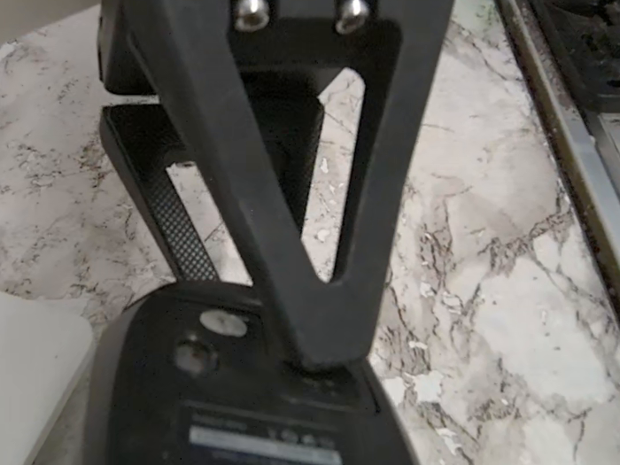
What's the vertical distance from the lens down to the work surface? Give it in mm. Roughly 202 mm
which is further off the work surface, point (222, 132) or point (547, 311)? Point (222, 132)
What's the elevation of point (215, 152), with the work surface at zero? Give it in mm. Roughly 140 mm
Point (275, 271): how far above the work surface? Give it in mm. Roughly 125 mm
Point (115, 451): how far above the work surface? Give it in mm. Roughly 121 mm
